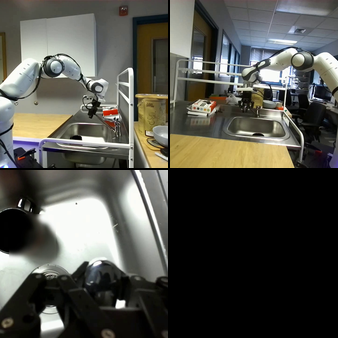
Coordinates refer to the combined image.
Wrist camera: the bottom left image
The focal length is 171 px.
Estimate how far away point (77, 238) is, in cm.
40.9
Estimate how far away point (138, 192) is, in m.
0.26
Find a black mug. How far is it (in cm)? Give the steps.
Position in the image: (10, 231)
Endpoints: (5, 209), (30, 248)
Size in pixels = sqrt((30 - 5)^2 + (248 - 209)^2) = 46 px
Actual size: about 8.4 cm
Distance = focal length * actual size / size in pixels = 171 * 8.4 / 46 = 31.2 cm
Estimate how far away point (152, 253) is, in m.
0.28
